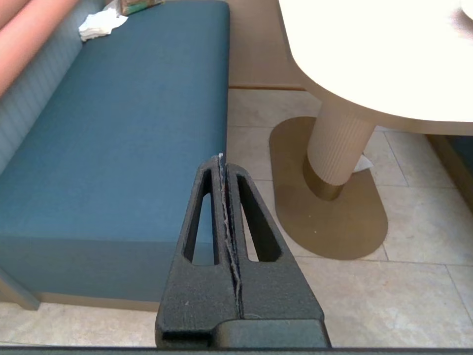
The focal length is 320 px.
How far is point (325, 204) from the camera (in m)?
1.194
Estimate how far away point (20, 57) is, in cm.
69.3
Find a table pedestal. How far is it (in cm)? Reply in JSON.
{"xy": [329, 205], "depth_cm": 119.3}
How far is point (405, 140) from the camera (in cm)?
142.3
